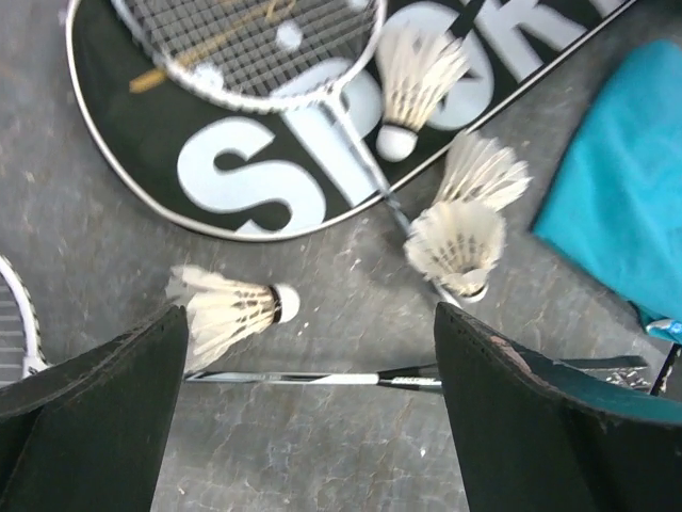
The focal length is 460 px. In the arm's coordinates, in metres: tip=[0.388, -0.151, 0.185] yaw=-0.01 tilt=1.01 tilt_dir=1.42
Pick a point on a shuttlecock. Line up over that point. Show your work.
Shuttlecock: pixel (229, 308)
Where the gripper would land: (262, 312)
Offset right in the image ~ -0.021 m
Offset up in the image ~ 0.002 m
Image right, in the arm's axes = (cos(yaw), sin(yaw)) = (cos(-0.01), sin(-0.01)) = (1.000, -0.010)
Image up, in the arm's axes = (-sin(yaw), cos(yaw)) = (0.010, 1.000)
Move = offset right * image right + offset up * image up = -0.021 * (1.000, -0.010) + 0.002 * (0.010, 1.000) = (-0.021, 0.002) m
Goal = tip + move = (0.388, -0.151) + (-0.021, 0.002) = (0.367, -0.149) m
Length of the move = sqrt((-0.021)**2 + 0.002**2) = 0.021 m
Already lined up (within 0.02 m)? 0.021 >= 0.02, so no
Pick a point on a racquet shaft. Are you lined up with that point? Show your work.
Racquet shaft: pixel (315, 377)
Where the gripper would land: (262, 312)
Offset right in the image ~ 0.036 m
Offset up in the image ~ -0.043 m
Image right, in the arm's axes = (cos(yaw), sin(yaw)) = (cos(-0.01), sin(-0.01)) = (1.000, -0.010)
Image up, in the arm's axes = (-sin(yaw), cos(yaw)) = (0.010, 1.000)
Move = offset right * image right + offset up * image up = 0.036 * (1.000, -0.010) + (-0.043) * (0.010, 1.000) = (0.036, -0.043) m
Goal = tip + move = (0.388, -0.151) + (0.036, -0.043) = (0.424, -0.194) m
Length of the move = sqrt(0.036**2 + (-0.043)**2) = 0.056 m
Lined up (within 0.02 m)? 0.056 >= 0.02, so no
